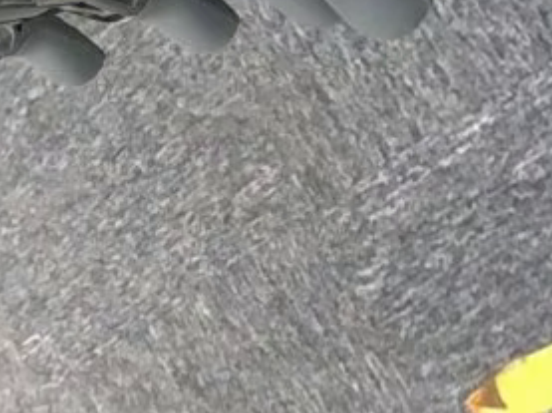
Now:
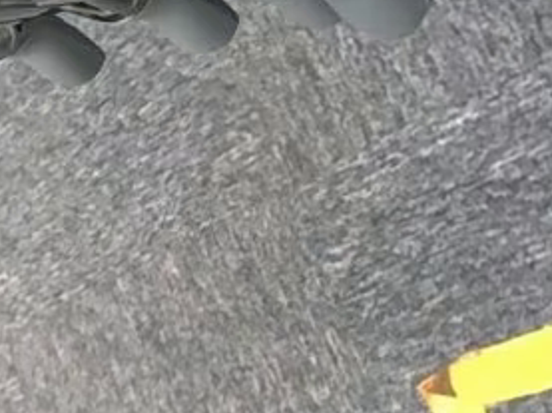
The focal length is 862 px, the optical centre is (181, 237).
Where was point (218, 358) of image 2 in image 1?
[258, 395]
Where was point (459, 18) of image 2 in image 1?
[464, 26]
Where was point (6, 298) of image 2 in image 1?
[41, 358]
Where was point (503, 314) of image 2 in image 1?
[544, 317]
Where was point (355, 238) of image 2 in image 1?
[384, 257]
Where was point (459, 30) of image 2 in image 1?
[465, 37]
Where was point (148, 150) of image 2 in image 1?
[168, 194]
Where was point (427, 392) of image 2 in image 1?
[476, 406]
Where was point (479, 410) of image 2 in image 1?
out of view
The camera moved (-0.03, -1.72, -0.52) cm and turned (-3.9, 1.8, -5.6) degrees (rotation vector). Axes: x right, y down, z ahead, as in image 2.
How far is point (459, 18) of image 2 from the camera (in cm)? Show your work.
Match in image 1: (464, 26)
Lens distortion: small
Without the rotation = (464, 26) rotated by (3.9, -1.8, 5.6) degrees = (461, -7)
Parallax in y = -7 - 18 = -25 px
Pixels from centre = -7 - 237 = -244 px
Depth = (focal length · move down - pixels from centre · move ahead) / parallax = (862 · (-1.72) - (-244) · (-0.52)) / (-25) = (-1482.64 - 126.88) / (-25) = -1609.52 / (-25) = 64.4 cm
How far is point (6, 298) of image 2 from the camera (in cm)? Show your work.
Match in image 1: (41, 358)
Lens distortion: small
Without the rotation = (41, 358) rotated by (3.9, -1.8, 5.6) degrees = (6, 284)
Parallax in y = 284 - 298 = -14 px
Pixels from centre = 284 - 237 = 47 px
Depth = (focal length · move down - pixels from centre · move ahead) / parallax = (862 · (-1.72) - 47 · (-0.52)) / (-14) = (-1482.64 - (-24.44)) / (-14) = -1458.2 / (-14) = 104.2 cm
